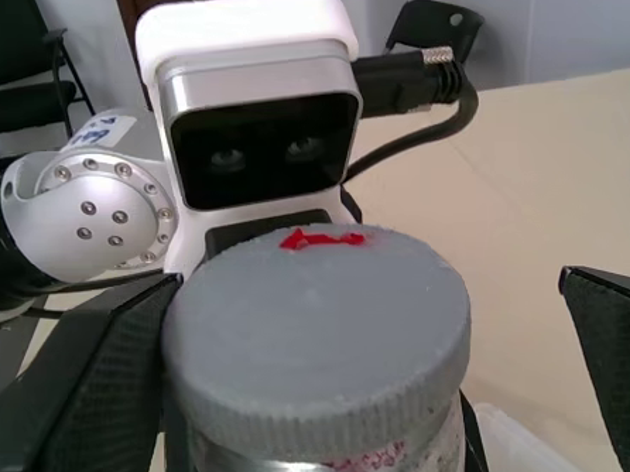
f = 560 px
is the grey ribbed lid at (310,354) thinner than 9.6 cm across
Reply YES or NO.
YES
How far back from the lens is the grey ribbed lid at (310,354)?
3 in
